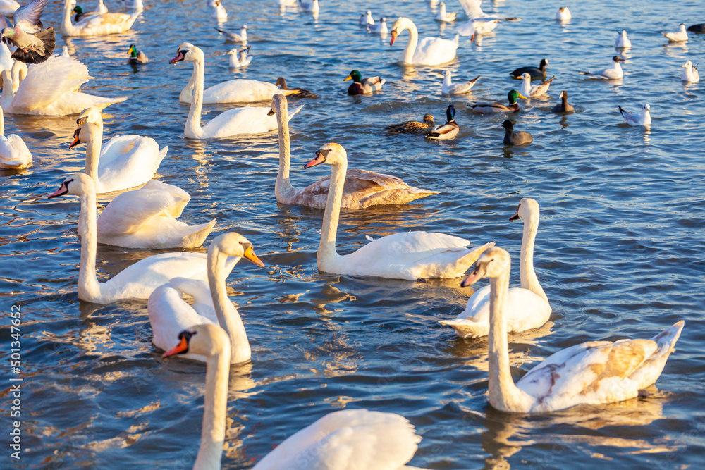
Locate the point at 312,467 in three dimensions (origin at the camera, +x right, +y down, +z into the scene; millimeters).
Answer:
(-199, 1163, 4039)

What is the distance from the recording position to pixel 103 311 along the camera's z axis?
23.6ft

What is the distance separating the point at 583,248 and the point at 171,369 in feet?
15.1

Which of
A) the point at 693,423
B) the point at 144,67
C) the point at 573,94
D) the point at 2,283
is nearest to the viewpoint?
the point at 693,423

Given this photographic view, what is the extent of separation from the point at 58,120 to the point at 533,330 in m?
10.8

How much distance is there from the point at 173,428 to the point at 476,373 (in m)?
2.25

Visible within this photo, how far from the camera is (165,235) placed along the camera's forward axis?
8.62 meters

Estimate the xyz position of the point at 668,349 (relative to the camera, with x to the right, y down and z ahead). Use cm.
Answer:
(223, 81, 570)

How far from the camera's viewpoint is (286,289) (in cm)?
779

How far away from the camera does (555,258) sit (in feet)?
27.4

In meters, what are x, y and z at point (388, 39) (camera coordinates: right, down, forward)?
(1.02, -5.50, 22.66)

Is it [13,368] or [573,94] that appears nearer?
[13,368]

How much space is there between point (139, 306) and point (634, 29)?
17965 millimetres

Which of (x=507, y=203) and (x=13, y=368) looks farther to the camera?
(x=507, y=203)

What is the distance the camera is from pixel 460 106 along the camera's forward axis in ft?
49.9

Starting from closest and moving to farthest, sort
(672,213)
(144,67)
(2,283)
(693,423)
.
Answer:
(693,423), (2,283), (672,213), (144,67)

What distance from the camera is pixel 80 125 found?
980 centimetres

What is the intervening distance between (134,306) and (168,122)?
7620 millimetres

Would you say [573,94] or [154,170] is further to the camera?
[573,94]

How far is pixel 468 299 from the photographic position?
7.37 m

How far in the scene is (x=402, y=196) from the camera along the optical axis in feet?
33.2

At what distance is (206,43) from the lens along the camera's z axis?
71.6 ft

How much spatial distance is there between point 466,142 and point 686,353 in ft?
23.8
